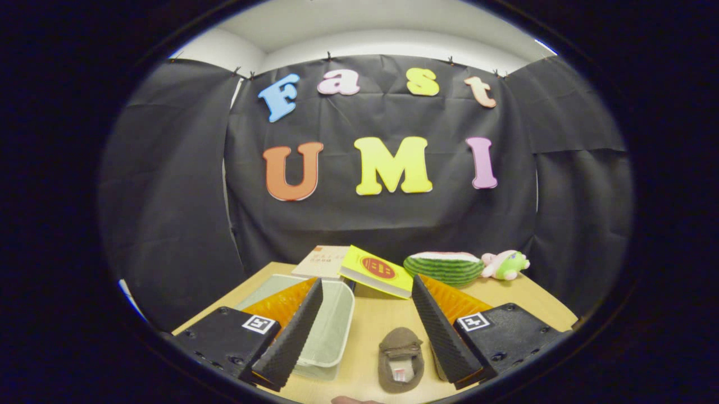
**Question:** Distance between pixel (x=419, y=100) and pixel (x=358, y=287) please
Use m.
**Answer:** Roughly 1.02 m.

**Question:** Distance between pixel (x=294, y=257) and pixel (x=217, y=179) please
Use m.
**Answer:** Roughly 0.63 m.

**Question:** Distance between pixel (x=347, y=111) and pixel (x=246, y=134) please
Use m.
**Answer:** Roughly 0.58 m.

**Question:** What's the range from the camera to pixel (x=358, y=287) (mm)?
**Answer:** Roughly 602 mm.

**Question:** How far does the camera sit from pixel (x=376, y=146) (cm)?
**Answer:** Roughly 80 cm.

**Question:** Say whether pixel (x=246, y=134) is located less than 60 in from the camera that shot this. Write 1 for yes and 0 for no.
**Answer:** 1

